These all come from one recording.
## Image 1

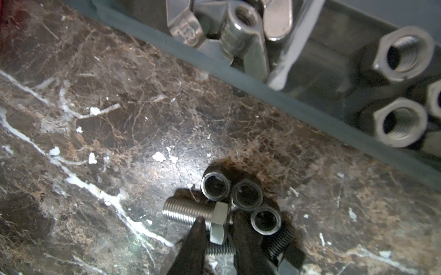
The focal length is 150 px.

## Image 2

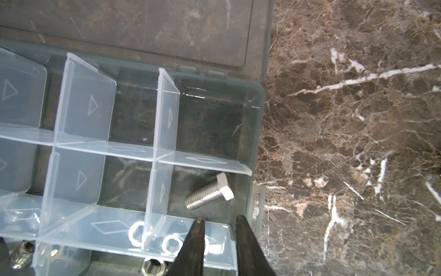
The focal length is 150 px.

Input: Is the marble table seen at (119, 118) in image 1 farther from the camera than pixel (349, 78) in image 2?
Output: no
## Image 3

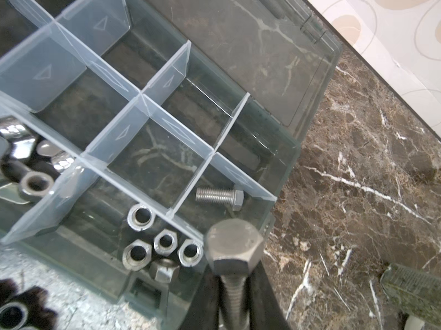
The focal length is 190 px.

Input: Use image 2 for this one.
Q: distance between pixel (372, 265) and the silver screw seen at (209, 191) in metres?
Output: 0.205
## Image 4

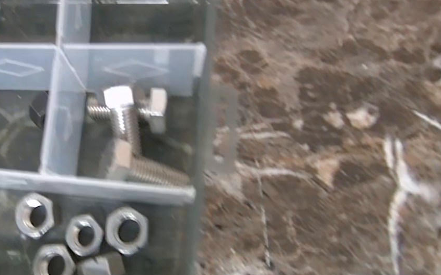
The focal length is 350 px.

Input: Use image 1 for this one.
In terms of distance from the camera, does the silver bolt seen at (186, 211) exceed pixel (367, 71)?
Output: yes
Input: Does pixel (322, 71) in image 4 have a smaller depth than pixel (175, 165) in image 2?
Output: no
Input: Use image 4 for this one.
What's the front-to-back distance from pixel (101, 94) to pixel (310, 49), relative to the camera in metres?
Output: 0.043
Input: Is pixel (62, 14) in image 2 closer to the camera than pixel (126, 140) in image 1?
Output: no
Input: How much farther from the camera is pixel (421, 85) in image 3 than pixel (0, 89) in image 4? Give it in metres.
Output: 0.104
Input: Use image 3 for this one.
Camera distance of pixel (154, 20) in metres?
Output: 0.177
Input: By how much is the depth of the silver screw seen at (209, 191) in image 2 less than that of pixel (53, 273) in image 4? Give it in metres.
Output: 0.034
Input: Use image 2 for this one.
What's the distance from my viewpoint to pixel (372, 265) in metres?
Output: 0.176
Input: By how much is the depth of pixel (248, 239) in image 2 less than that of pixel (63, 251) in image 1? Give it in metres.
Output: 0.087
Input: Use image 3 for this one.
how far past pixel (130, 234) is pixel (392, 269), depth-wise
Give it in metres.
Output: 0.067
